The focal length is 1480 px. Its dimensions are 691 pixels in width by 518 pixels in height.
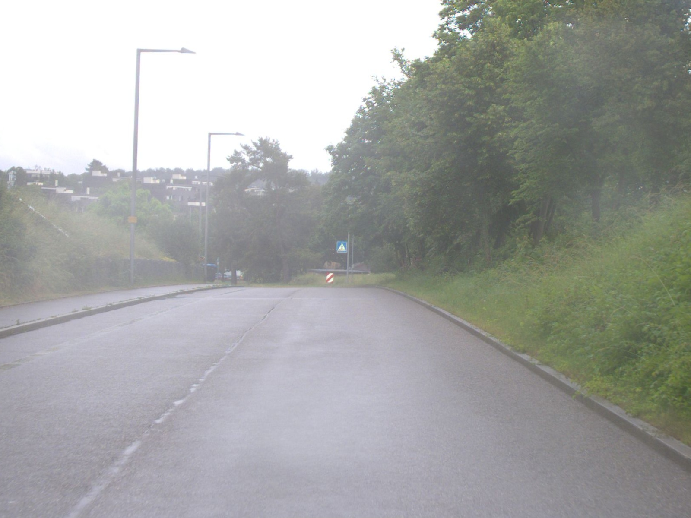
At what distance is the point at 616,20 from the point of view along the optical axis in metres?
33.0

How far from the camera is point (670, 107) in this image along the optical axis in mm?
31784

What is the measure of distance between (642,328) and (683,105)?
1691 centimetres

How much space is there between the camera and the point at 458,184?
48347 millimetres

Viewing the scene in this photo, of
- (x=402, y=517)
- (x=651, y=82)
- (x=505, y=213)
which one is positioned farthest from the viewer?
(x=505, y=213)

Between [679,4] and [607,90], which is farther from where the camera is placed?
[607,90]

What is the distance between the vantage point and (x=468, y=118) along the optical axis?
47121mm

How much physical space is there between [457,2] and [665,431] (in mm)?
54656

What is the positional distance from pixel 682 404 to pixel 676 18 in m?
20.8

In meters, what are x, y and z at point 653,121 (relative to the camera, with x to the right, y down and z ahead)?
(6.76, -2.99, 32.51)

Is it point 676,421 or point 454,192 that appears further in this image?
point 454,192

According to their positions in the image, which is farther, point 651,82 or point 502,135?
point 502,135

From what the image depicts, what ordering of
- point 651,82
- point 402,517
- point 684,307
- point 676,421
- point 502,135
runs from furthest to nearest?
1. point 502,135
2. point 651,82
3. point 684,307
4. point 676,421
5. point 402,517

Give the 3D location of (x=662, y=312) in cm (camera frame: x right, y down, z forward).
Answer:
(307, 51, 1432)

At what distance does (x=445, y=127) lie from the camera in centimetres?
4959

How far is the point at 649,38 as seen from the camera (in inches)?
1262

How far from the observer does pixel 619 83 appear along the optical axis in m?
33.2

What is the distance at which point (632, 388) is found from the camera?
13.4m

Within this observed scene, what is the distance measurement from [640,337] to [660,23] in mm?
18077

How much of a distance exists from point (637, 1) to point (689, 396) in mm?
25175

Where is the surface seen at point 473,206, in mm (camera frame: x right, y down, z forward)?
(4201, -1705, 48625)

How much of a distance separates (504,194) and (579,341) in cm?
3809

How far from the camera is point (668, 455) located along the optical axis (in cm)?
1057
